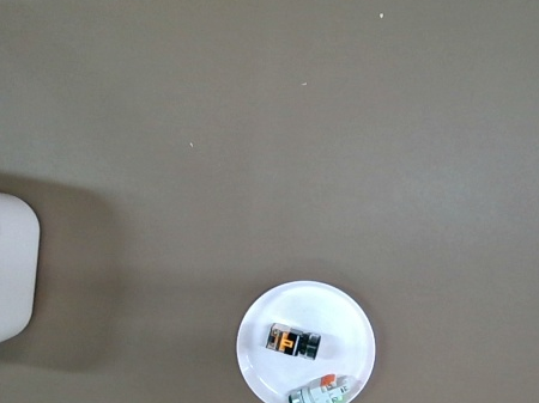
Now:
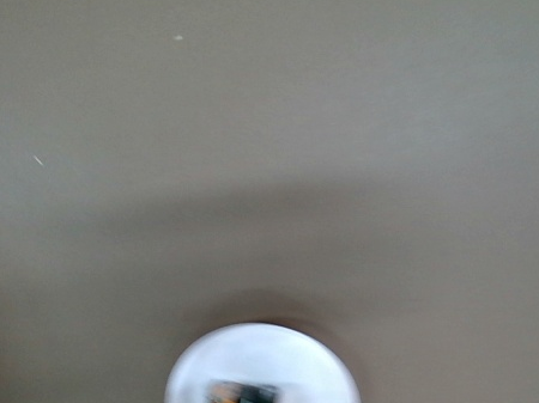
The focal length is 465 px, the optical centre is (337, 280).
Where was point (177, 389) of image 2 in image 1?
[246, 322]
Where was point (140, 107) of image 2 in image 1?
[268, 122]
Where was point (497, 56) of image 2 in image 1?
[508, 132]
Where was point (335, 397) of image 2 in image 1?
[359, 351]
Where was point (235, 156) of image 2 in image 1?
[324, 165]
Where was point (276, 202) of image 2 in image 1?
[345, 201]
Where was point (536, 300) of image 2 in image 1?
[515, 302]
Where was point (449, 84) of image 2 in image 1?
[474, 143]
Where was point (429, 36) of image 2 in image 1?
[465, 111]
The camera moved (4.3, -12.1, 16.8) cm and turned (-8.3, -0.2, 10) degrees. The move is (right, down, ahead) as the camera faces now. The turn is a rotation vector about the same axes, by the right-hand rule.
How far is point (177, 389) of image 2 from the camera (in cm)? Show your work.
Match in image 1: (246, 322)
Lens distortion: small
Corrected for the turn = (246, 322) rotated by (8.3, 0.2, -10) degrees = (251, 270)
Shift in y = 270 - 389 = -119 px
Pixels from centre = 270 - 280 = -10 px
Depth = (focal length * move down - pixels from centre * move ahead) / shift = (465 * (-12.1) - (-10) * 16.8) / (-119) = (-5626.5 - (-168)) / (-119) = -5458.5 / (-119) = 45.9 cm
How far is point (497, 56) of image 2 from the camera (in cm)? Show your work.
Match in image 1: (508, 132)
Lens distortion: small
Corrected for the turn = (508, 132) rotated by (8.3, 0.2, -10) degrees = (485, 23)
Shift in y = 23 - 56 = -33 px
Pixels from centre = 23 - 280 = -257 px
Depth = (focal length * move down - pixels from centre * move ahead) / shift = (465 * (-12.1) - (-257) * 16.8) / (-33) = (-5626.5 - (-4317.6)) / (-33) = -1308.9 / (-33) = 39.7 cm
